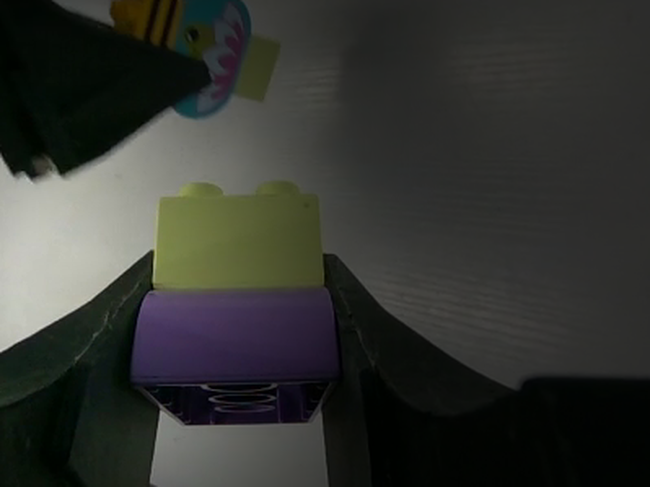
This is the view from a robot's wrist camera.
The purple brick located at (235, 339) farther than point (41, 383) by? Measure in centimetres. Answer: About 3.9 cm further away.
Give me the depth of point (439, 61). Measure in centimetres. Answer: Estimated at 33.1 cm.
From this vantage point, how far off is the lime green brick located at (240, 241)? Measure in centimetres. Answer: Roughly 12.8 cm.
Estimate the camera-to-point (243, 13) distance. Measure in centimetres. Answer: Somewhere near 29.3 cm.
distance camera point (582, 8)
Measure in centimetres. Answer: About 29.2 cm from the camera.
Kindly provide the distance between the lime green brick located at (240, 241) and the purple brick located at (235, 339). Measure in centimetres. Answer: Best guess: 2.4 cm.
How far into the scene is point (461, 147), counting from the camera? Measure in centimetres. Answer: That's 33.2 cm.
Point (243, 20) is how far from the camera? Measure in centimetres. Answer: It's roughly 29.4 cm from the lens.
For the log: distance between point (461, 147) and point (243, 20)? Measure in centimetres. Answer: It's about 12.8 cm.
